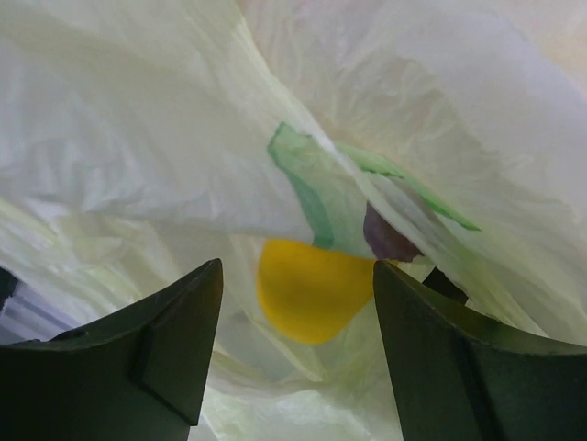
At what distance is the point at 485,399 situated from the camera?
0.063 m

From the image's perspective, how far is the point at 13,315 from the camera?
24.9cm

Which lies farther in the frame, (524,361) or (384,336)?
(384,336)

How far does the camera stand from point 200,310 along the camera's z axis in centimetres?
12.3

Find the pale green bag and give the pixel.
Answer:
(138, 138)

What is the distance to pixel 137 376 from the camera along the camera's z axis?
0.076 meters

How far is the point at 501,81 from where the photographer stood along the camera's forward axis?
0.546ft

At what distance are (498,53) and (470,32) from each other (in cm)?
1.6

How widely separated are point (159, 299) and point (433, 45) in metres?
0.158

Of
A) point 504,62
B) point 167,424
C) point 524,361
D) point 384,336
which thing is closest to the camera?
point 524,361

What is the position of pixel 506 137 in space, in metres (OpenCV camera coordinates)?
(0.098, -0.042, 0.171)

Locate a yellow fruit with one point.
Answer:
(307,289)

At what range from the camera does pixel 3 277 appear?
228 millimetres

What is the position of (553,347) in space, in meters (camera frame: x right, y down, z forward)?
(0.045, 0.021, 0.063)

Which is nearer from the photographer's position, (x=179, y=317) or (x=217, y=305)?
(x=179, y=317)

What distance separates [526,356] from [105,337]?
7.5 centimetres

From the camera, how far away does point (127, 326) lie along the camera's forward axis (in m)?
0.081

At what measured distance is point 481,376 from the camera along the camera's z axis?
65mm

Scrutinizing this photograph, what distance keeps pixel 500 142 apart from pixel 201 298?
152 millimetres
